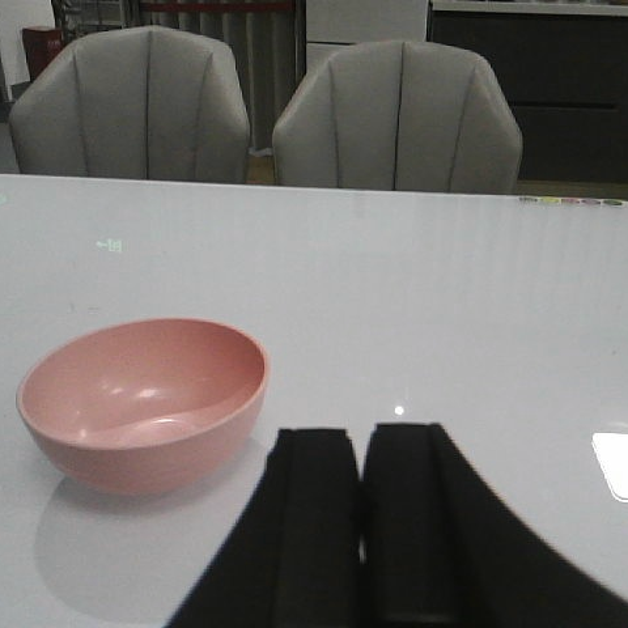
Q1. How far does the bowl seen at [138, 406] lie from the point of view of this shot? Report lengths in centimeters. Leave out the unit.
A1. 40.5

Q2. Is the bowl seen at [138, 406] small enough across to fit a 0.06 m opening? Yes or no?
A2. no

